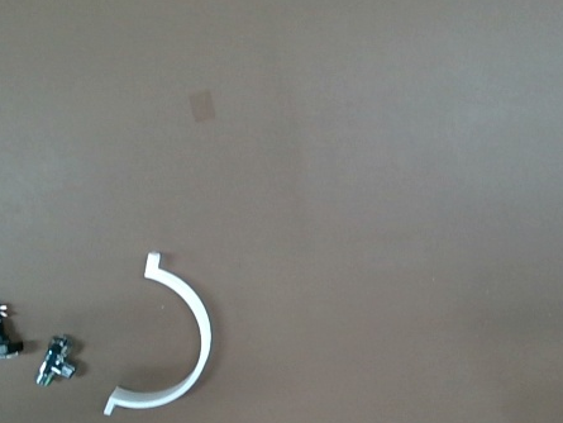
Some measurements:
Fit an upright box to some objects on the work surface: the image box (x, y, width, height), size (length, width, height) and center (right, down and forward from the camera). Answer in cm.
- black metal connector: [35, 334, 42, 52]; [6.2, 3.7, 1.6]; [-25.2, 17.2, 53.9] cm

